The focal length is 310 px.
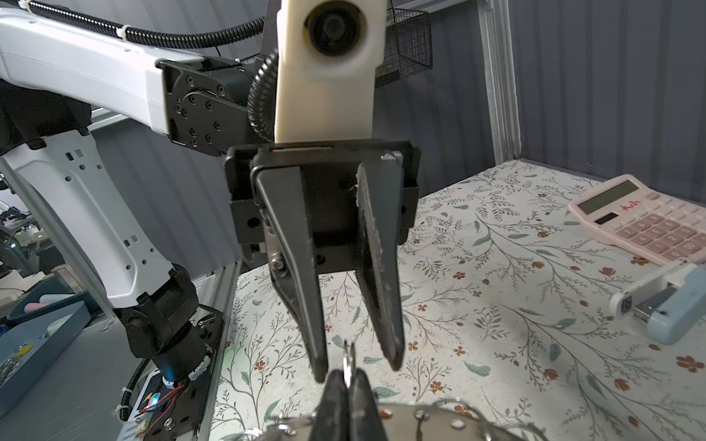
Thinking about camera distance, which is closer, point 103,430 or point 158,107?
point 158,107

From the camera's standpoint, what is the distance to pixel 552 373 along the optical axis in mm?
308

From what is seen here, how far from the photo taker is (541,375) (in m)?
0.309

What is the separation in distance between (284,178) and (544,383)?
31.6 centimetres

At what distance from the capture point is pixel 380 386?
353mm

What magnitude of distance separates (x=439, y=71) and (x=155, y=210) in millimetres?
712

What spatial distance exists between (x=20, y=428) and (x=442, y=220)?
0.761 m

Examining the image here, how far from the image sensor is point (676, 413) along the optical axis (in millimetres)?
253

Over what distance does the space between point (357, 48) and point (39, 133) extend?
37.8cm

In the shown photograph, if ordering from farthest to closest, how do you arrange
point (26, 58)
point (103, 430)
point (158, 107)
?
point (103, 430) > point (26, 58) > point (158, 107)

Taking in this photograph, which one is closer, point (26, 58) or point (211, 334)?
point (26, 58)

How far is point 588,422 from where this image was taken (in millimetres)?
266

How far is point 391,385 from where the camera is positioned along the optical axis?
349 millimetres

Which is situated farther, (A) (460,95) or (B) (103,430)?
(A) (460,95)

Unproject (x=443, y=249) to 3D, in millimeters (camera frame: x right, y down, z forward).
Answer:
(154, 46, 534)

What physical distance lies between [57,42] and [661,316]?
57.9 cm

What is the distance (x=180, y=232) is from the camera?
2.303ft

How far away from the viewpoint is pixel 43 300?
30.58 inches

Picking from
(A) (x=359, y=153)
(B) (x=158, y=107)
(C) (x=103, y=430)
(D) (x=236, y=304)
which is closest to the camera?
(A) (x=359, y=153)

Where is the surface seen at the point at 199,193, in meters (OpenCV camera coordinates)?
(-0.344, -0.058, 0.685)

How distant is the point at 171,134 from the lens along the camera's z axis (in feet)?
0.802

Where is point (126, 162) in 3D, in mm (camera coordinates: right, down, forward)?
(-469, -114, 628)

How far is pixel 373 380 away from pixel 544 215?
391 mm
